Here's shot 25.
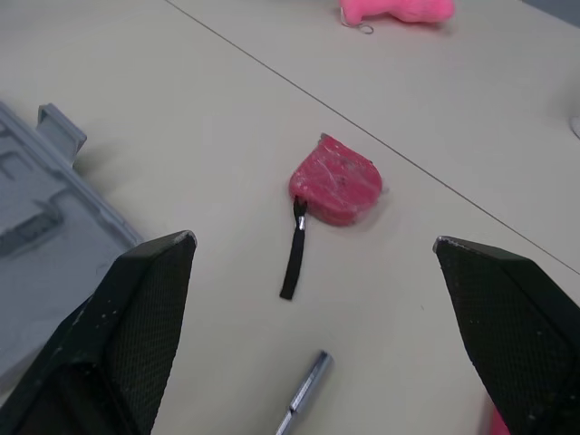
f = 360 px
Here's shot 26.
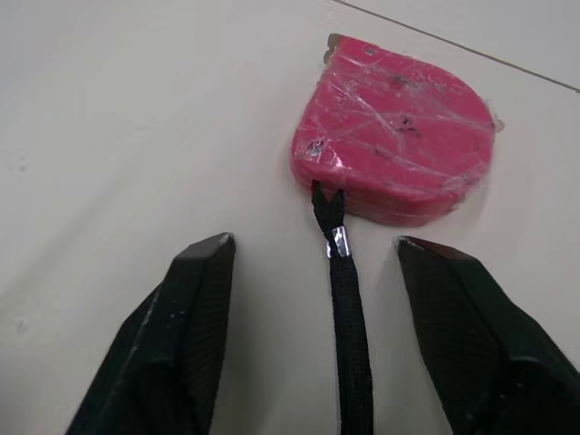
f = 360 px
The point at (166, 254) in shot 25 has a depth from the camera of 8cm.
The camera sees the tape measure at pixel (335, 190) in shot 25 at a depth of 24cm.
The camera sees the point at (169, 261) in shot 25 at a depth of 8cm.
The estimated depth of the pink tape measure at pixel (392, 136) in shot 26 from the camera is 10cm.
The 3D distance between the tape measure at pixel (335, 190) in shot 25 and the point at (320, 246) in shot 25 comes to 4cm.
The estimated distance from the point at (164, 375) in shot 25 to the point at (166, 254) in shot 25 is 3cm.
